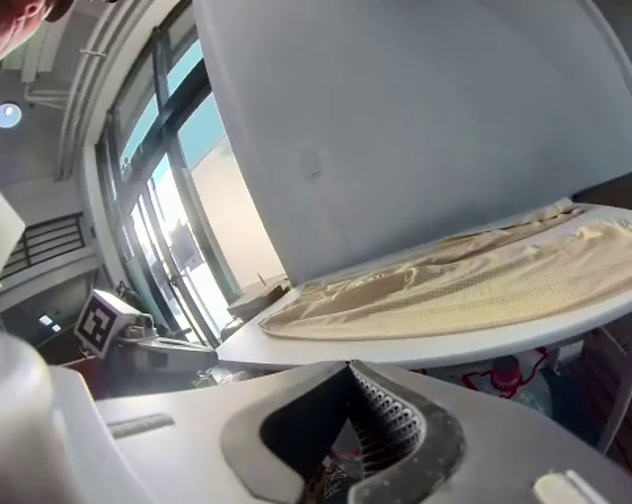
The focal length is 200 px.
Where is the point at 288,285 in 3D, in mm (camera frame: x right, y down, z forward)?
(-157, 186, 1108)

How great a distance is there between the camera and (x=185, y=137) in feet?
5.564

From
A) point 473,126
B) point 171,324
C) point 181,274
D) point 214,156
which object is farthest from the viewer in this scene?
point 171,324

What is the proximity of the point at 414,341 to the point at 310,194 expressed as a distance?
33.00 inches

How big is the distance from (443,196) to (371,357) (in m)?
0.732

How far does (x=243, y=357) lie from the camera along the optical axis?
44.9 centimetres

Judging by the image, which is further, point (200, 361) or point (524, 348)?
point (200, 361)

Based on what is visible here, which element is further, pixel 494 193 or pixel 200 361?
pixel 494 193

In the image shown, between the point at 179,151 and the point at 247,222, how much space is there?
113.8 cm

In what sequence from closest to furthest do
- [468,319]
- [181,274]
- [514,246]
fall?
[468,319], [514,246], [181,274]

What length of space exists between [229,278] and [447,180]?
1.830 m

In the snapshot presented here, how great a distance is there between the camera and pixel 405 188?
75.2cm

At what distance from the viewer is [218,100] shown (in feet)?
3.397

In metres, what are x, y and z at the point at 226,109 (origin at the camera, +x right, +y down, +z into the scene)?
(-0.550, -0.838, 1.029)

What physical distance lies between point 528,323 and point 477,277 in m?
0.148

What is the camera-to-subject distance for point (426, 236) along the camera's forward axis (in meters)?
0.751

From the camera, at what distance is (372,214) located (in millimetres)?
839

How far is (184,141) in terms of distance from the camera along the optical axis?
1.713m

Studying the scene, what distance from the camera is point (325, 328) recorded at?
1.299ft

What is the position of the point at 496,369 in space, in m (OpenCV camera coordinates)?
(0.408, 0.272, 0.296)

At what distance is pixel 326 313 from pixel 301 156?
30.13 inches

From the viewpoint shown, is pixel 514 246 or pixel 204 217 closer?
pixel 514 246

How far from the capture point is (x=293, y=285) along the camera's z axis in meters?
1.109
